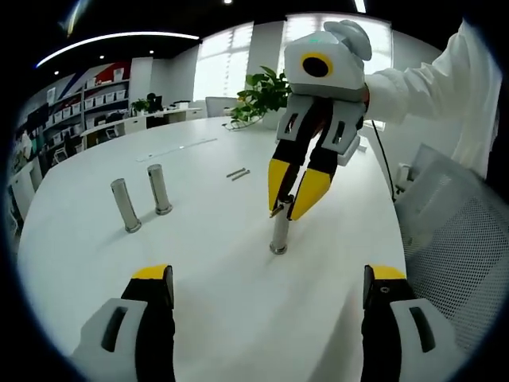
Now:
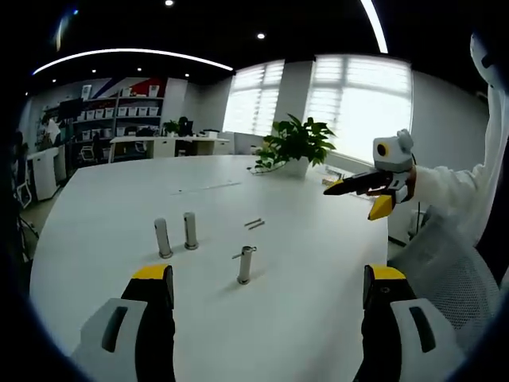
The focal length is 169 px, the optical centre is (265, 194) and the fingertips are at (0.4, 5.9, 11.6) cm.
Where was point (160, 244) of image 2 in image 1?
[123, 214]
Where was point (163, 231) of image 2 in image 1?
[124, 197]
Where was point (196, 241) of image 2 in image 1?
[168, 203]
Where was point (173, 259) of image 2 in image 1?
[143, 229]
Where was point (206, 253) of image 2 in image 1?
[182, 214]
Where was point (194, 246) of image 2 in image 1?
[166, 209]
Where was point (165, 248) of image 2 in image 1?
[130, 219]
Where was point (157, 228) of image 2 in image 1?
[116, 193]
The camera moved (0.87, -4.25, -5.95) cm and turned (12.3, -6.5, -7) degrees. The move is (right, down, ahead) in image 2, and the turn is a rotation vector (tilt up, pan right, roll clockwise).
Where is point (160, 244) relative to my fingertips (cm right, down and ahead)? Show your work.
In image 1: (123, 214)
Lens distortion: too large to triangulate
Depth by eye ≈ 22.1 cm
Right of the camera ≈ -16.7 cm
Down from the camera ≈ 8.0 cm
Offset = (right, down, depth) − fingertips = (-16.7, 8.0, 22.1) − (0.4, 5.9, 11.6) = (-17.1, 2.1, 10.5) cm
Would closing now pinch that exact spot? no
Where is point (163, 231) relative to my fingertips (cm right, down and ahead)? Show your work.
In image 1: (124, 197)
Lens distortion: too large to triangulate
Depth by eye ≈ 21.8 cm
Right of the camera ≈ -15.5 cm
Down from the camera ≈ 5.7 cm
Offset = (right, down, depth) − fingertips = (-15.5, 5.7, 21.8) − (0.4, 5.9, 11.6) = (-15.9, -0.2, 10.2) cm
Would closing now pinch that exact spot? no
